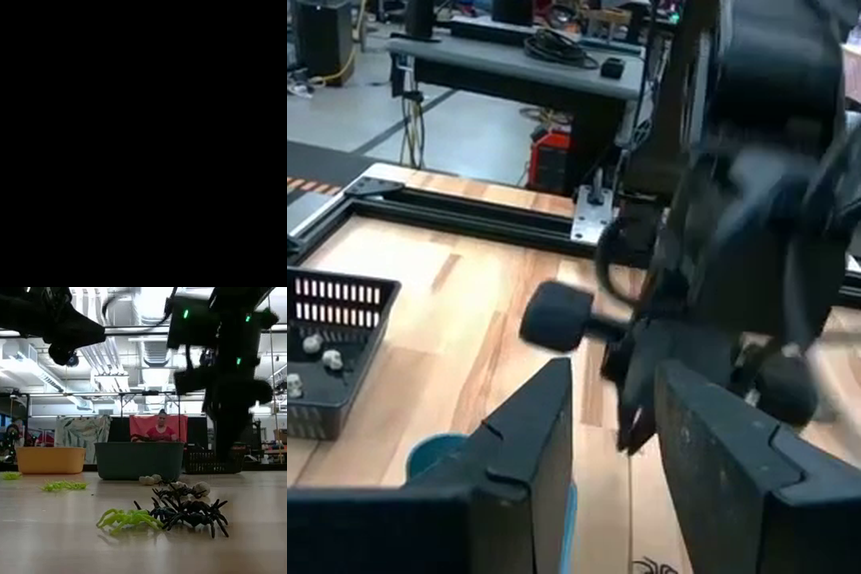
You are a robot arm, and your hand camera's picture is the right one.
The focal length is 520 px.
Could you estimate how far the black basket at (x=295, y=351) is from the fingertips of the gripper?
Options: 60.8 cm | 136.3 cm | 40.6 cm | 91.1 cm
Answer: 40.6 cm
